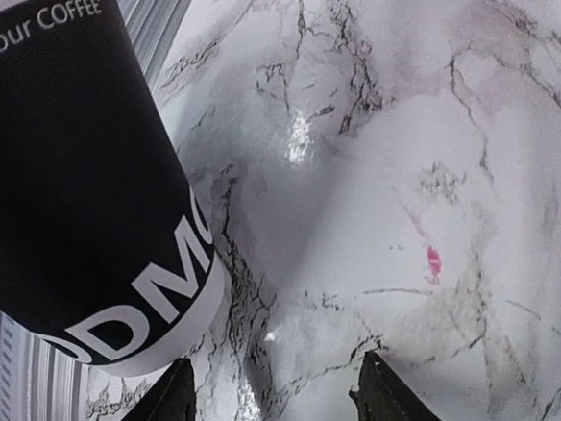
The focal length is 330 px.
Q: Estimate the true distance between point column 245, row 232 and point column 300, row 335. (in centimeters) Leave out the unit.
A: 4
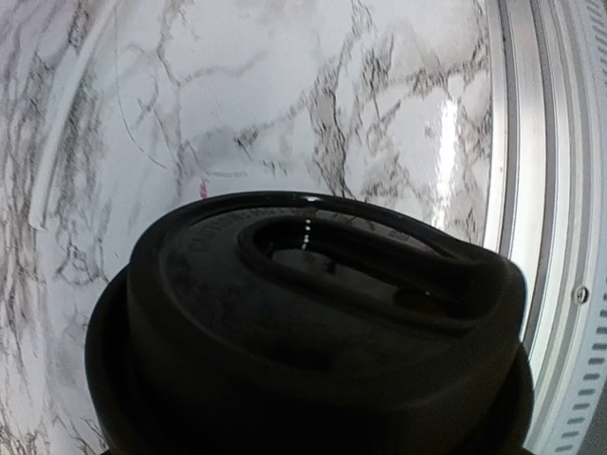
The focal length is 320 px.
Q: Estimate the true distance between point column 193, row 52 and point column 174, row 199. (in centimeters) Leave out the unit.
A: 9
